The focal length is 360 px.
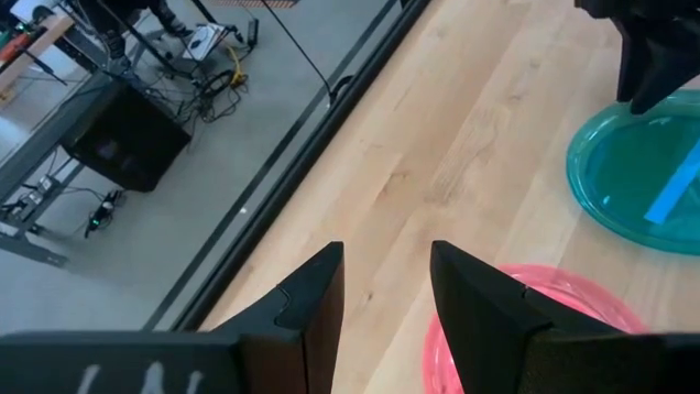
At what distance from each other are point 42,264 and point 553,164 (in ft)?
10.005

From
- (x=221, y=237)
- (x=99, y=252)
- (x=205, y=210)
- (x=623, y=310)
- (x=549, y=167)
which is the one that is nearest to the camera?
(x=623, y=310)

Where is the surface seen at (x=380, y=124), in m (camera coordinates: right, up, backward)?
(0.039, 0.092, -0.458)

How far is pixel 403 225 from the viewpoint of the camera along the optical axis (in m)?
0.367

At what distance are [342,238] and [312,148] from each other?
14.1cm

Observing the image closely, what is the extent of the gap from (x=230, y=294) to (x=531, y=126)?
37.9cm

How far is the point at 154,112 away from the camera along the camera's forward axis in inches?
85.47

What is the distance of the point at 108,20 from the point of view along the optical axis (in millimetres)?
2243

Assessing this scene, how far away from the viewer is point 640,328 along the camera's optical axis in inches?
9.56

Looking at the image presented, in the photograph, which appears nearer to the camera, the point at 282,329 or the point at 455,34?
the point at 282,329

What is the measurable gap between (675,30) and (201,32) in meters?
3.179

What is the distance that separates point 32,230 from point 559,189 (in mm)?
3333

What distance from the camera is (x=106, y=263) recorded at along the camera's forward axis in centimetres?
207.0

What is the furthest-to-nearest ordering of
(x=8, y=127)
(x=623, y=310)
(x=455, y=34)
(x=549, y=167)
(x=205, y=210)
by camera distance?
(x=8, y=127), (x=205, y=210), (x=455, y=34), (x=549, y=167), (x=623, y=310)

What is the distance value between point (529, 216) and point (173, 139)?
7.886 feet

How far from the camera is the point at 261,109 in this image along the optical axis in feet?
7.328

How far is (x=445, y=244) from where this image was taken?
0.335 feet

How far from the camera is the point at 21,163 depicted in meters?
2.003

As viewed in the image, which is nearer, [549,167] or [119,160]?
[549,167]

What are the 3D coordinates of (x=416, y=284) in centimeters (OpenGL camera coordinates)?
(6.2, -8.1, -32.8)

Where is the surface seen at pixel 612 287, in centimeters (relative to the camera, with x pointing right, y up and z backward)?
(19.7, -6.8, -26.3)

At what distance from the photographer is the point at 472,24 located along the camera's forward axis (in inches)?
19.09

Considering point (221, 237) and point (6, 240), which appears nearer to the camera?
point (221, 237)
